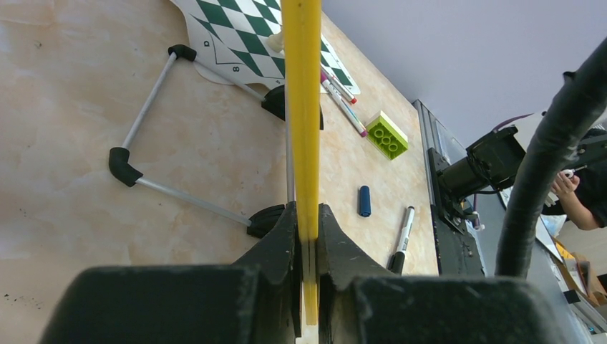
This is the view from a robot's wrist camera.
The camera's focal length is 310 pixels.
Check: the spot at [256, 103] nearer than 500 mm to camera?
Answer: Yes.
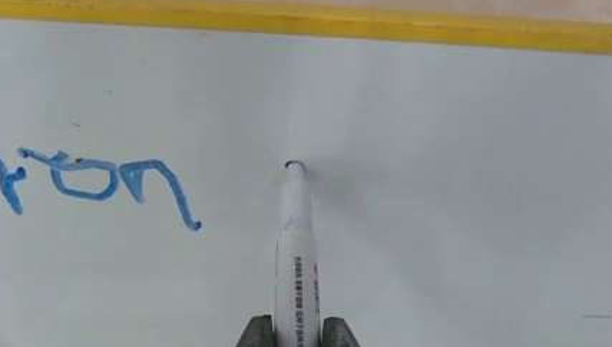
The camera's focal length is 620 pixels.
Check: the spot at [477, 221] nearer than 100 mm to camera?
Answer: No.
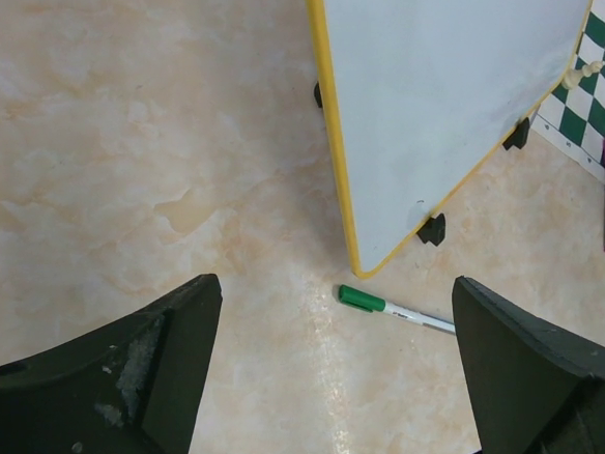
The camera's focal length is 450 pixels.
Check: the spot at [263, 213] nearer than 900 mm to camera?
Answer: Yes.
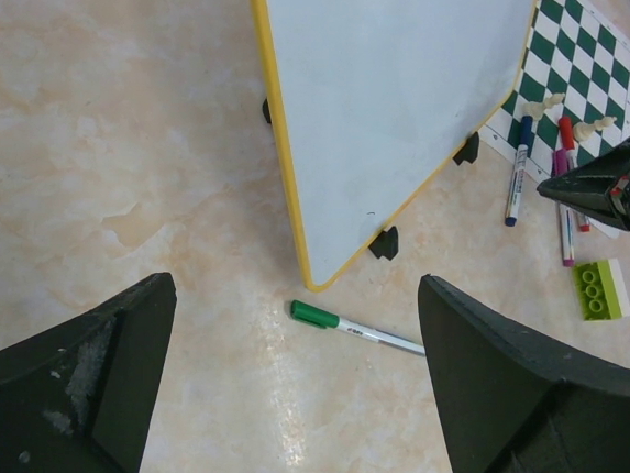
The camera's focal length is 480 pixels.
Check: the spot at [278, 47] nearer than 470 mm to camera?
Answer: Yes.
